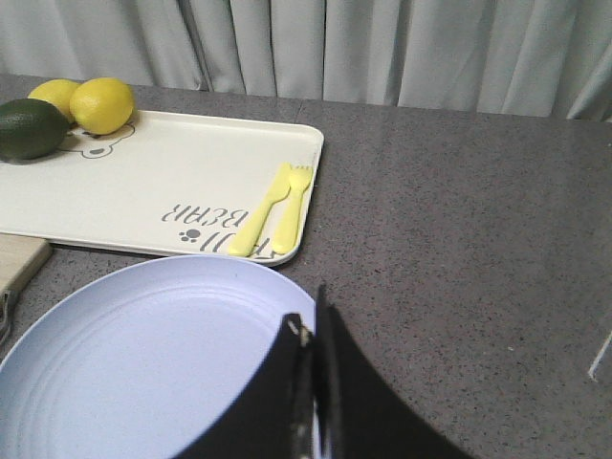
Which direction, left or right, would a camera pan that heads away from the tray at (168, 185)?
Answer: Right
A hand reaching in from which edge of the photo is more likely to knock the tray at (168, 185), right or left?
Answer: Left
